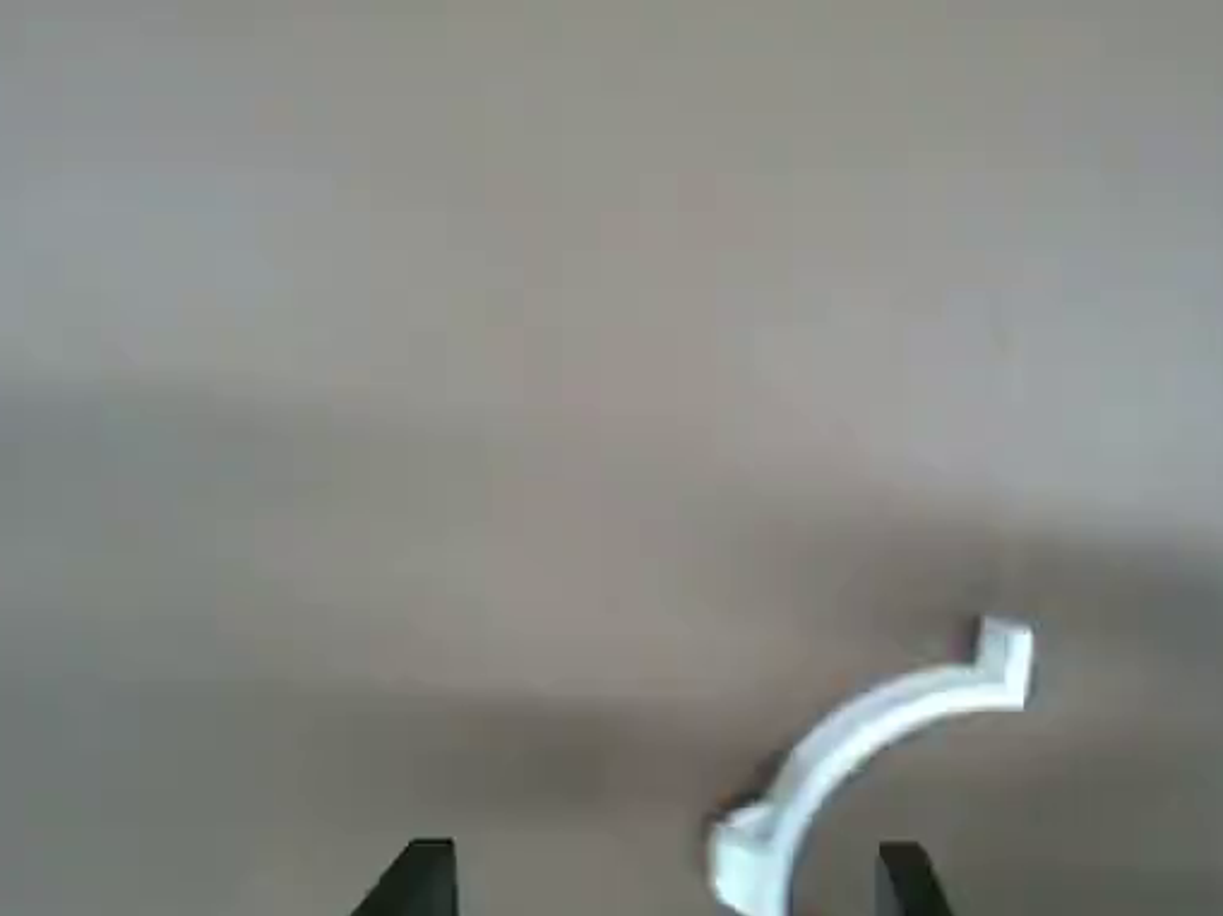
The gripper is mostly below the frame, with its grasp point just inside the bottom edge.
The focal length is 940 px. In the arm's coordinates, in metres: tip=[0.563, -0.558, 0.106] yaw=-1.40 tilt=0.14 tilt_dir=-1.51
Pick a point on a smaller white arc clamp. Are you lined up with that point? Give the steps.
Smaller white arc clamp: at (755, 845)
Spot straight below the gripper: (642, 696)
Gap right in the image ≈ 0.030 m
Gap up in the image ≈ -0.040 m
Image right, in the arm's axes = (cos(yaw), sin(yaw)) = (cos(-1.40), sin(-1.40)) = (0.170, -0.985)
Image up, in the arm's axes = (-sin(yaw), cos(yaw)) = (0.985, 0.170)
Move = gap right × image right + gap up × image up = 0.030 × (0.170, -0.985) + (-0.040) × (0.985, 0.170) = (-0.034, -0.036) m
Goal = tip + move = (0.563, -0.558) + (-0.034, -0.036) = (0.529, -0.594) m
Distance to move = √((-0.034)² + (-0.036)²) = 0.050 m
Lined up (within 0.02 m)? 0.050 ≥ 0.02, so no
